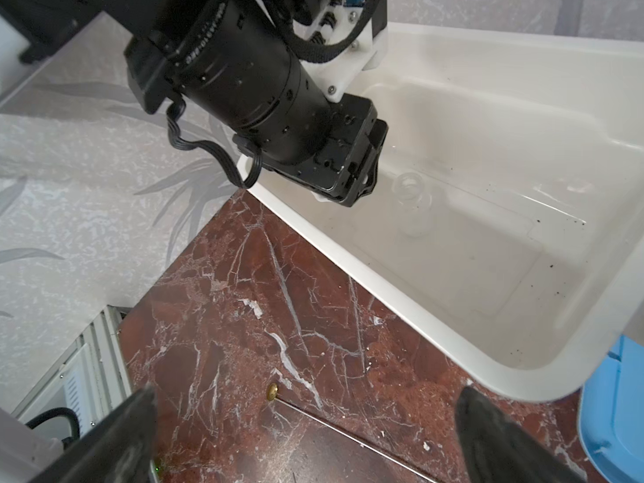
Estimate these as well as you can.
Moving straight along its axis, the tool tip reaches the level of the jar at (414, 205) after 31.5 centimeters.
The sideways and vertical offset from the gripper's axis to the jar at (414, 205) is 15.9 centimeters to the right and 7.0 centimeters down.
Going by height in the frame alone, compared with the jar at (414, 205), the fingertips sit lower.
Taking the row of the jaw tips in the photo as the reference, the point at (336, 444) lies below it.
